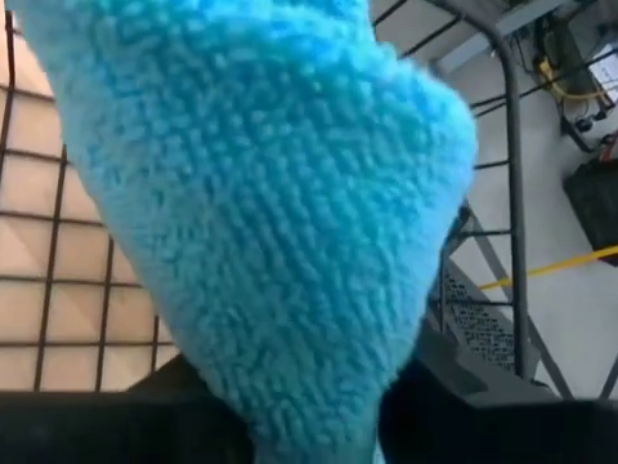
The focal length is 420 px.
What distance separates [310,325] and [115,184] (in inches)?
1.40

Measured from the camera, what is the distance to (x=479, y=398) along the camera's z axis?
0.06 m

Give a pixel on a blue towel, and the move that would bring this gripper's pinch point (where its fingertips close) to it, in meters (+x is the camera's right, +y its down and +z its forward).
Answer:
(262, 193), offset (-0.008, -0.024, -0.053)

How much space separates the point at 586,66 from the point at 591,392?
5.268ft

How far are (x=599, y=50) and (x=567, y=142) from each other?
0.52m

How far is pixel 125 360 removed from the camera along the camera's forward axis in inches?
7.05

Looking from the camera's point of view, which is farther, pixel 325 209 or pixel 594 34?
pixel 594 34

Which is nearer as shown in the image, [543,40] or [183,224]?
[183,224]

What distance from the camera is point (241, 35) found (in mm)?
52

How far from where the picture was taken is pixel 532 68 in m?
2.15

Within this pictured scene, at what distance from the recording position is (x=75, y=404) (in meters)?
0.03

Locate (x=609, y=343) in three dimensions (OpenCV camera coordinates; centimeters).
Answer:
(152.6, 56.9, 222.9)

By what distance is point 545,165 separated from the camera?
2.10m

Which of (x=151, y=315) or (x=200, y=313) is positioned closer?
(x=200, y=313)

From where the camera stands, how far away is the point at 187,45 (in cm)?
5.1

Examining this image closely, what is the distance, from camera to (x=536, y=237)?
1977 mm

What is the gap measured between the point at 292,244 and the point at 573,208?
100.76 inches

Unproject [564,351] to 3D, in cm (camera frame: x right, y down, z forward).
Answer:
(116.5, 54.6, 198.8)
